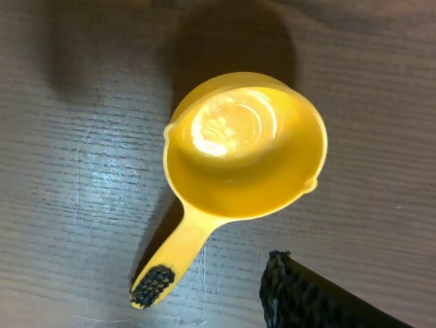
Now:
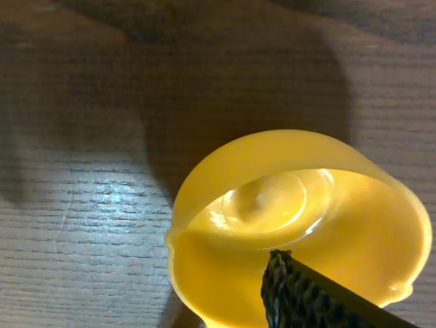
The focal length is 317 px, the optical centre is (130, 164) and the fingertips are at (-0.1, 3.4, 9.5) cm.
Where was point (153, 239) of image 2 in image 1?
[151, 156]
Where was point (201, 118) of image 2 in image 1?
[195, 65]
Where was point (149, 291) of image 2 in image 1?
[142, 199]
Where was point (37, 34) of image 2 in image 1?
out of view
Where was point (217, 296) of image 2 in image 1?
[193, 190]
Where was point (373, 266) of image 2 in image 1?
[297, 171]
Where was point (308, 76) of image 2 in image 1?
[269, 43]
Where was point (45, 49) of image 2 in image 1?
[93, 3]
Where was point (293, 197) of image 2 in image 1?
[251, 127]
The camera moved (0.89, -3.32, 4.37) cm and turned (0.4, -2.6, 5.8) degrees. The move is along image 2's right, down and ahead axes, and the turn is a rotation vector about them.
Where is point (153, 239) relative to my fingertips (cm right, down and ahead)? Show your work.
In image 1: (151, 156)
Lens distortion: small
Corrected for the turn = (151, 156) rotated by (-0.4, 2.6, -5.8) degrees = (165, 155)
Shift in y = 155 - 239 = -84 px
Pixels from centre = 155 - 164 = -9 px
Depth = (focal length · move down - pixels from centre · move ahead) / shift = (317 · (-3.32) - (-9) · 4.37) / (-84) = (-1052.44 - (-39.33)) / (-84) = -1013.11 / (-84) = 12.1 cm
Right of the camera = (x - centre x) · depth / focal length = (153 - 130) · 12.1 / 317 = 0.9 cm
Down from the camera = (y - centre y) · depth / focal length = (239 - 164) · 12.1 / 317 = 2.9 cm
From the fingertips = (right, down, depth) - fingertips = (0.9, 2.9, 12.1) - (-0.1, 3.4, 9.5) = (1.0, -0.5, 2.6) cm
Would closing now pinch that exact spot? no
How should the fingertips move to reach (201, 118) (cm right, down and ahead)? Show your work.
In image 1: (195, 65)
Lens distortion: small
Corrected for the turn = (195, 65) rotated by (-0.4, 2.6, -5.8) degrees = (200, 60)
Shift in y = 60 - 118 = -58 px
Pixels from centre = 60 - 164 = -104 px
Depth = (focal length · move down - pixels from centre · move ahead) / shift = (317 · (-3.32) - (-104) · 4.37) / (-58) = (-1052.44 - (-454.48)) / (-58) = -597.96 / (-58) = 10.3 cm
Right of the camera = (x - centre x) · depth / focal length = (201 - 130) · 10.3 / 317 = 2.3 cm
Down from the camera = (y - centre y) · depth / focal length = (118 - 164) · 10.3 / 317 = -1.5 cm
From the fingertips = (right, down, depth) - fingertips = (2.3, -1.5, 10.3) - (-0.1, 3.4, 9.5) = (2.4, -4.9, 0.8) cm
Would closing now pinch that exact spot? no
